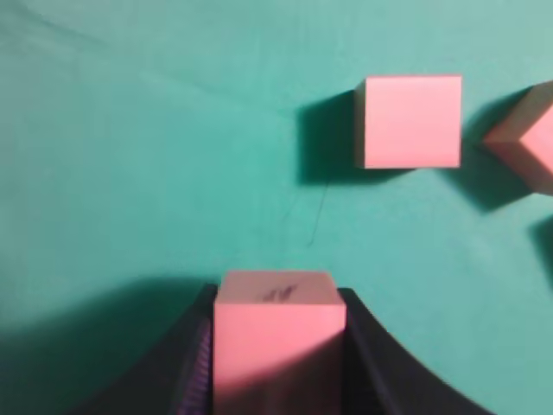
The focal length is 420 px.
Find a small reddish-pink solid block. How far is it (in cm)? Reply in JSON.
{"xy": [279, 320], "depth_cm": 10.0}
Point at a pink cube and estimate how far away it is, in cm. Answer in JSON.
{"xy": [521, 142], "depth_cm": 14.3}
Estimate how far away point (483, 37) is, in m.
0.167
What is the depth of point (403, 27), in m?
0.169
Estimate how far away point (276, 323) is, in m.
0.100
